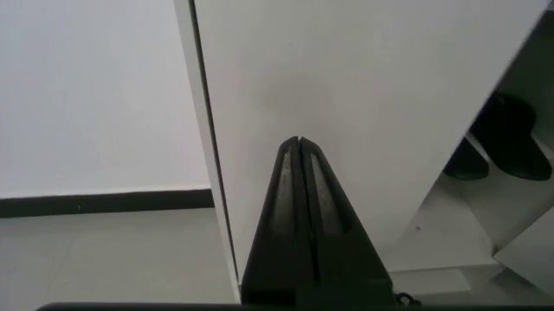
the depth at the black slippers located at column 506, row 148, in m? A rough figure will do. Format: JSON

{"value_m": 0.37}

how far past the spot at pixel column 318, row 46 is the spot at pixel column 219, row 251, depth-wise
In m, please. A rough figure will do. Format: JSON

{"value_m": 0.43}

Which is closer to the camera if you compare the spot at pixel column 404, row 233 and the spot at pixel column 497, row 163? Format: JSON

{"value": "spot at pixel column 497, row 163"}

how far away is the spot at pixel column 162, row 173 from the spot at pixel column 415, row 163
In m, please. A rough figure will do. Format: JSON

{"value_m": 0.49}

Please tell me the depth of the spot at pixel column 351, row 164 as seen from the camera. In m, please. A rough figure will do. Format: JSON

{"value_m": 0.25}

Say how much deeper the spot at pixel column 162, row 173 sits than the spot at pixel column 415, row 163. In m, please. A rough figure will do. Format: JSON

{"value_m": 0.32}

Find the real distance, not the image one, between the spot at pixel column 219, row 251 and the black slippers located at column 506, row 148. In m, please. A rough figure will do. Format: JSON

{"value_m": 0.52}

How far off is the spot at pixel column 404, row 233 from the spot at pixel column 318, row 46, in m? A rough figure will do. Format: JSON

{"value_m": 0.44}

